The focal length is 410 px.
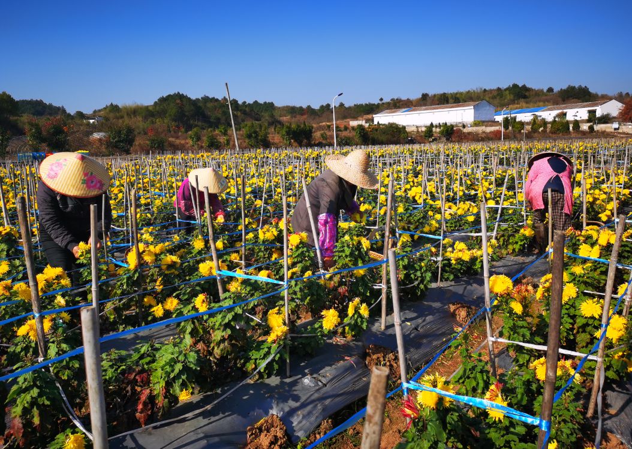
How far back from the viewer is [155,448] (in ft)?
8.18

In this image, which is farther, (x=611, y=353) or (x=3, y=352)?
(x=3, y=352)

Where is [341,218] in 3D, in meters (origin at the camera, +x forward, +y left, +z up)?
(7.43, -0.46, 0.11)

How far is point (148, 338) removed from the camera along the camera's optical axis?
13.0 ft

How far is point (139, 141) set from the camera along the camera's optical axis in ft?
119

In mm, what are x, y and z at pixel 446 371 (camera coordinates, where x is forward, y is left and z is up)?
(3947, -1254, -1418)

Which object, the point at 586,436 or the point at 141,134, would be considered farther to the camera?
the point at 141,134

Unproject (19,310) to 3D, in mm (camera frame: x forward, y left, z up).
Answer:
(3252, 2348, -684)

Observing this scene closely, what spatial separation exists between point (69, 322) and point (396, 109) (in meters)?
71.5

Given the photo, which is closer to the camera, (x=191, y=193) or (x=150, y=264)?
(x=150, y=264)

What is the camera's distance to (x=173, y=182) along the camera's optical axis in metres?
12.0

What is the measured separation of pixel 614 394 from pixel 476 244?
333cm

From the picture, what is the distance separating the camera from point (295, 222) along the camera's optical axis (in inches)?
192

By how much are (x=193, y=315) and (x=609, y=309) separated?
2.94 metres

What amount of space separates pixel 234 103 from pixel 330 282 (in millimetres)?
58981

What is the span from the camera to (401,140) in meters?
43.1

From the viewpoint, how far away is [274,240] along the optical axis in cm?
571

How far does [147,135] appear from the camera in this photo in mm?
39594

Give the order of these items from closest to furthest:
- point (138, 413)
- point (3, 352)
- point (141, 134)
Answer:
point (138, 413) → point (3, 352) → point (141, 134)

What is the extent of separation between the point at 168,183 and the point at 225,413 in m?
8.03

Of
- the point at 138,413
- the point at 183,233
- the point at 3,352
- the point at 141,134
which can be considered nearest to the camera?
the point at 138,413

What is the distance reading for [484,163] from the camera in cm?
2352

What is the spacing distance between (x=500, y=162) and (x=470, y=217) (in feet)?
63.2
